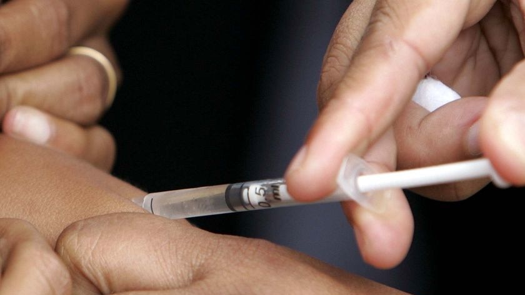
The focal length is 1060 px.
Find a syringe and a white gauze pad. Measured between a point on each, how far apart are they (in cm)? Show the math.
Syringe: at (277, 192), depth ≈ 28.1 cm
White gauze pad: at (433, 94), depth ≈ 32.1 cm
Difference across the image ≈ 5.5 cm
Depth difference = 32.1 − 28.1 = 4.0 cm
Total distance = √(difference across the image² + depth difference²) = √(5.5² + 4.0²) = 6.8 cm
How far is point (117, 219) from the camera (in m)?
0.28
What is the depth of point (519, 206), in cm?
38.2
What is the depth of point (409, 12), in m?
0.28
